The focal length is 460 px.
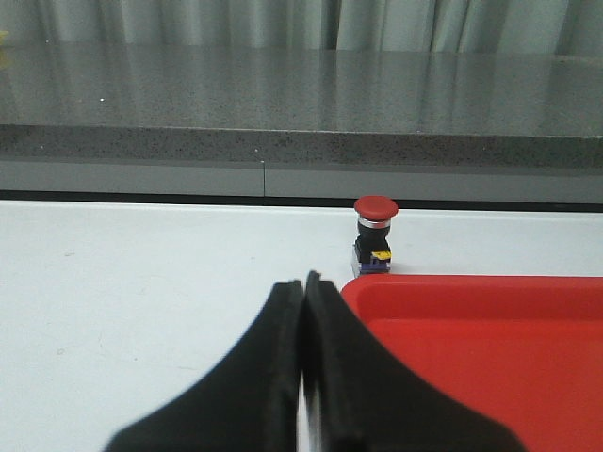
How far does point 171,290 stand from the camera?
41.8cm

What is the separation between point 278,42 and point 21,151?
2.319ft

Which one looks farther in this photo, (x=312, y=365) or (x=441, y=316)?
(x=441, y=316)

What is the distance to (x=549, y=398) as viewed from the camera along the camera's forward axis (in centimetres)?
31.3

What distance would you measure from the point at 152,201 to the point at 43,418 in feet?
1.034

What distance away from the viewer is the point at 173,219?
0.534 metres

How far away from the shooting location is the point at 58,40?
109.2 centimetres

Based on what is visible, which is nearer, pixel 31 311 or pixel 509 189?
pixel 31 311

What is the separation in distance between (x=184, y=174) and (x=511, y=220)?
15.45 inches

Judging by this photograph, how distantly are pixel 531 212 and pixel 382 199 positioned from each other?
0.254 metres

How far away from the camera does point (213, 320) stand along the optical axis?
383 mm

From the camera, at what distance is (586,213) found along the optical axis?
56.3 cm

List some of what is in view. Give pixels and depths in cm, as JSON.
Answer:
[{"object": "white tabletop", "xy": [141, 282], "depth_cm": 42.7}]

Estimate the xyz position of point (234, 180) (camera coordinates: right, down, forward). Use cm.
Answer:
(-8.4, -3.0, 56.6)

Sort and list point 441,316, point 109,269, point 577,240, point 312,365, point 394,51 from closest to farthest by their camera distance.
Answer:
point 312,365
point 441,316
point 109,269
point 577,240
point 394,51

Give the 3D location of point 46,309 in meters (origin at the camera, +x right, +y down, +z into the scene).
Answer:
(-0.215, 0.088, 0.393)

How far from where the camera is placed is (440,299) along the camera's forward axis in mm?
379

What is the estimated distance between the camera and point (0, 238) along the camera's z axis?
48.9 cm
